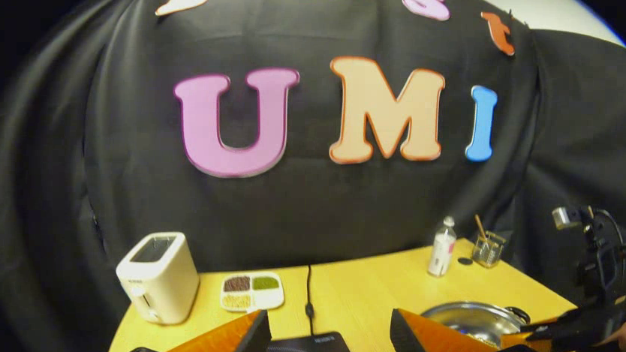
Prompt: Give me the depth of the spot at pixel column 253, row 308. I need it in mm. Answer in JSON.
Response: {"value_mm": 431}

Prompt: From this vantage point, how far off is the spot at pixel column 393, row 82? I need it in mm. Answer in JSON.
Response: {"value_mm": 554}

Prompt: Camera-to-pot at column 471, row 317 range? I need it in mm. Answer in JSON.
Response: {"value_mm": 287}

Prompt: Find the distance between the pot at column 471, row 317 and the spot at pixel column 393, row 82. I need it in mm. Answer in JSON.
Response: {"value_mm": 627}

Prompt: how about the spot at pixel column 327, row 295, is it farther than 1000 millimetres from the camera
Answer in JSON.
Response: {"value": false}

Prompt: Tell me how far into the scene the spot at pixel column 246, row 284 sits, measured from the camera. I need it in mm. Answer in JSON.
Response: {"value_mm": 517}

